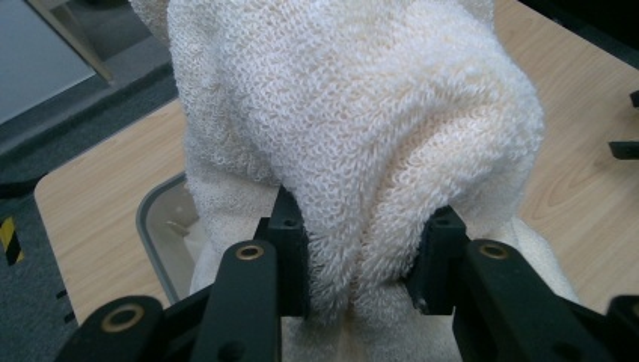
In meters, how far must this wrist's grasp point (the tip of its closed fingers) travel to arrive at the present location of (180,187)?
0.30

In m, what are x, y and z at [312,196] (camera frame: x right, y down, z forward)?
(-0.002, 0.004, 0.077)

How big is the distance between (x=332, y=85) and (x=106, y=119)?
59.57 inches

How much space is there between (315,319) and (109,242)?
1.441 feet

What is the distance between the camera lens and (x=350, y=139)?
7.2 cm

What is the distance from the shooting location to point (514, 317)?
2.11 inches

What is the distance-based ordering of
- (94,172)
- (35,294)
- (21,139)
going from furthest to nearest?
(21,139) → (35,294) → (94,172)

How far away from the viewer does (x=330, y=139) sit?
0.07m

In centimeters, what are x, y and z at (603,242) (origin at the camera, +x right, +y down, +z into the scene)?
(32.5, 7.0, 37.2)

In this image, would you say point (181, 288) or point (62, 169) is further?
point (62, 169)

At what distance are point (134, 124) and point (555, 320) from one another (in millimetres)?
569

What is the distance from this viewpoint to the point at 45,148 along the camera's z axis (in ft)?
4.16

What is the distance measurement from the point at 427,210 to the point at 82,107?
5.387 ft

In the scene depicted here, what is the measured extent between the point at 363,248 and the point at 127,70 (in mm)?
1653

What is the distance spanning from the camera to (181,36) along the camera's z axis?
8.3cm

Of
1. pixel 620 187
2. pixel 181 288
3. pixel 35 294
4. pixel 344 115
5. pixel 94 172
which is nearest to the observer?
pixel 344 115

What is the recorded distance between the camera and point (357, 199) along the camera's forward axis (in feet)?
0.25

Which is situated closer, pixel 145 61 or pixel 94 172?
pixel 94 172

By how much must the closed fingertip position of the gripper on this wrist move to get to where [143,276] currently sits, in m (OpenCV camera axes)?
(-0.227, 0.111, 0.290)

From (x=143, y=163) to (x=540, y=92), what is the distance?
58.3cm

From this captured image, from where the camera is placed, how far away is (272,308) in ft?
0.18

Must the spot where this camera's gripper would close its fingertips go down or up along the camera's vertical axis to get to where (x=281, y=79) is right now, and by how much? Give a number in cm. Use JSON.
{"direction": "up", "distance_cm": 3.1}

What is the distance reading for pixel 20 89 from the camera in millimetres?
1238

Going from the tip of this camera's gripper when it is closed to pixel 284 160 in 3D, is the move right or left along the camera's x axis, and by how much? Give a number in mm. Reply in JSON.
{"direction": "left", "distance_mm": 18}

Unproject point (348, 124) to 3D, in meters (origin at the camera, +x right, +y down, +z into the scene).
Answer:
(0.006, -0.013, 0.072)

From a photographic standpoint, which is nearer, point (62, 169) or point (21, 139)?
point (62, 169)

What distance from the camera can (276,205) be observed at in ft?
0.28
